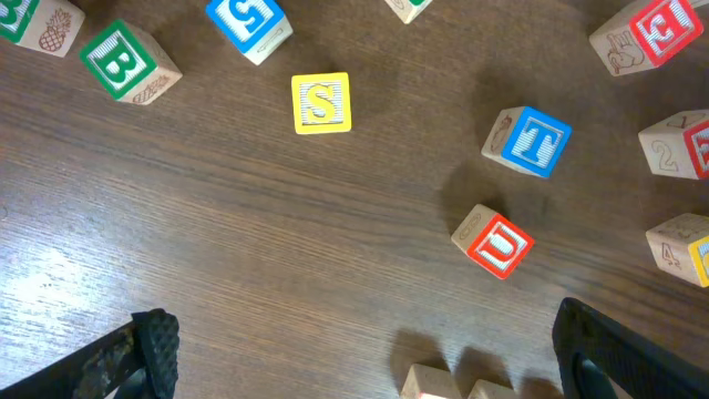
<question>I need the cube at (x=527, y=139) at the block at (x=126, y=60). Do I move it left or right in the picture?</question>
<answer>left</answer>
<question>In the image, should the block at (x=126, y=60) move up or down to reach the cube at (x=527, y=139)?</question>
<answer>down</answer>
